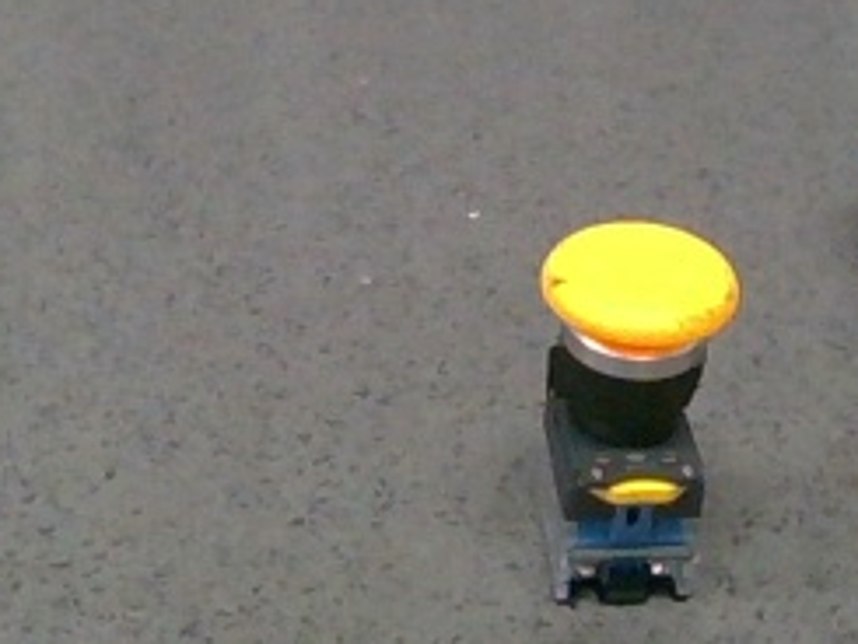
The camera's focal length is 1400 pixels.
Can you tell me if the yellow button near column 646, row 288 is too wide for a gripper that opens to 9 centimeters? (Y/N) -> N
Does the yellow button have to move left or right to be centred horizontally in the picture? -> left
